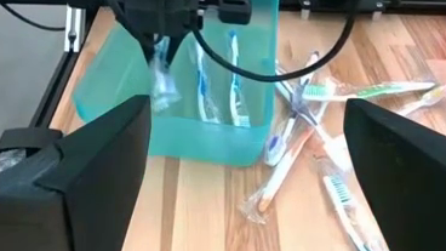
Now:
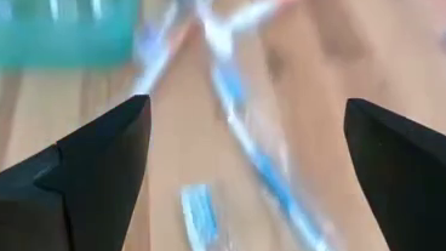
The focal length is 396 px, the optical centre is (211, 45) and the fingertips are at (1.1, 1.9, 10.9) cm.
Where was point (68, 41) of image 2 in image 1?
[214, 139]
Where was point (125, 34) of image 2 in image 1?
[258, 141]
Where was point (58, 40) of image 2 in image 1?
[207, 137]
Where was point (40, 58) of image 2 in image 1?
[194, 151]
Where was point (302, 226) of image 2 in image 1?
out of view
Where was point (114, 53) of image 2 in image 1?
[249, 155]
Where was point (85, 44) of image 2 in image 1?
[227, 143]
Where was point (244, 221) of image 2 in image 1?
out of view
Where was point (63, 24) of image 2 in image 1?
[210, 126]
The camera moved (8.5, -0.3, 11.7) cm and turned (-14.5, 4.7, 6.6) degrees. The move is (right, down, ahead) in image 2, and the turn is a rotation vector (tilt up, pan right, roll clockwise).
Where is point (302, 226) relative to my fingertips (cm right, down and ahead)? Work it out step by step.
Same point in image 1: out of view, so can't triangulate
Depth ≈ 22.2 cm
Right of the camera = (x - centre x) * depth / focal length = (302 - 211) * 22.2 / 396 = 5.1 cm
Down from the camera = (y - centre y) * depth / focal length = (226 - 45) * 22.2 / 396 = 10.1 cm
From the fingertips = (right, down, depth) - fingertips = (5.1, 10.1, 22.2) - (1.1, 1.9, 10.9) = (4.0, 8.2, 11.3) cm
Between the fingers? no
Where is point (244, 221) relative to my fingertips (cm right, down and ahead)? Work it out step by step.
Same point in image 1: out of view, so can't triangulate
Depth ≈ 22.4 cm
Right of the camera = (x - centre x) * depth / focal length = (244 - 211) * 22.4 / 396 = 1.9 cm
Down from the camera = (y - centre y) * depth / focal length = (221 - 45) * 22.4 / 396 = 10.0 cm
From the fingertips = (right, down, depth) - fingertips = (1.9, 10.0, 22.4) - (1.1, 1.9, 10.9) = (0.8, 8.1, 11.5) cm
Between the fingers? no
